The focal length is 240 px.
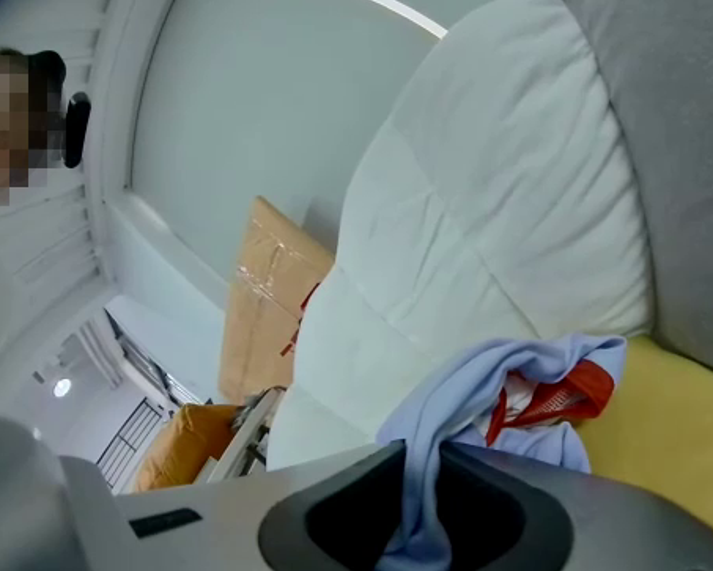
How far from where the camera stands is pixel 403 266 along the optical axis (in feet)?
0.990

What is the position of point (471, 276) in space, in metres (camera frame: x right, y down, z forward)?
(0.122, -0.013, 0.234)

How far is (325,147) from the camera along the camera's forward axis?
43.26 inches

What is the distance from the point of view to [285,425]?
0.424 m

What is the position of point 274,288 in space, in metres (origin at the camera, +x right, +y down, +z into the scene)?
(-0.435, 0.011, 1.276)

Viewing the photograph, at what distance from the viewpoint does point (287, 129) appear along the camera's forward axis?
44.42 inches

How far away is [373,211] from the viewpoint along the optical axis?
1.124 feet

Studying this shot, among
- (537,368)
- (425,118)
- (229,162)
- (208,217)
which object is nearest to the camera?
(537,368)

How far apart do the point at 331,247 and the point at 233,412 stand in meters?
0.923

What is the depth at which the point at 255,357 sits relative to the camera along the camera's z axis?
1.691m

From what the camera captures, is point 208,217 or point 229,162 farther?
point 208,217

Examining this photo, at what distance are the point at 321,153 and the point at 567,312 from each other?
1223 mm

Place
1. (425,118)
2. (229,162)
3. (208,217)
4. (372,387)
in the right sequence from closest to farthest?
(425,118) → (372,387) → (229,162) → (208,217)

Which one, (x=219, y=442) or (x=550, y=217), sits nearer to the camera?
(x=550, y=217)

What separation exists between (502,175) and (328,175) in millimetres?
1120

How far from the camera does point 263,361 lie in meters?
1.669

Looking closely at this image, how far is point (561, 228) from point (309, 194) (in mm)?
1252

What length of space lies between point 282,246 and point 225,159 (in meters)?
0.763

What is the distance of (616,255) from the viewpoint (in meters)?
0.108

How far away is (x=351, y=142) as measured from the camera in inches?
41.03

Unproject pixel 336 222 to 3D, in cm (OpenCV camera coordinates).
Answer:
(-11.1, -32.8, 125.7)

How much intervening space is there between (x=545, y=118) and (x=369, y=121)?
1.042 metres

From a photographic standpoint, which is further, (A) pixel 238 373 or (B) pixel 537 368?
(A) pixel 238 373
